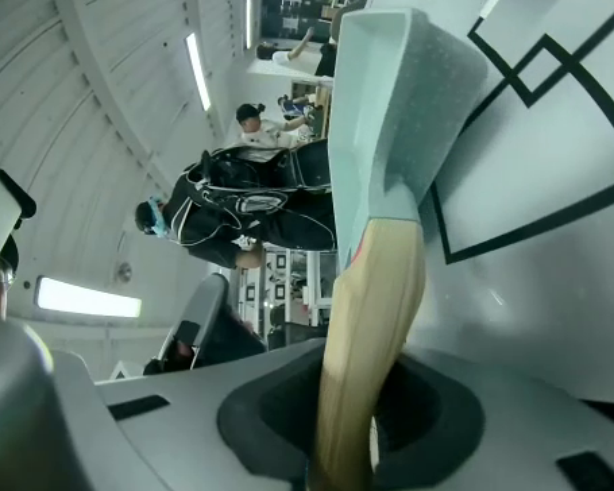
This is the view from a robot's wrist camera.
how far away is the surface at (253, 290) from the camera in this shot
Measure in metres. 3.11m
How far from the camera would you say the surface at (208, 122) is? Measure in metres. 3.73m
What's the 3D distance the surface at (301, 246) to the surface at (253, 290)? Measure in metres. 2.40m
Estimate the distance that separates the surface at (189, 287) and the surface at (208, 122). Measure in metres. 3.24m
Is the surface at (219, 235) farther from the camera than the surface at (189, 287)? no
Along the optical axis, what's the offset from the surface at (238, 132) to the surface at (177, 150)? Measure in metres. -1.35m
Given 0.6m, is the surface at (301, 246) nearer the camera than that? no
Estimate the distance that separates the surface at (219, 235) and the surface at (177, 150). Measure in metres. 3.02m
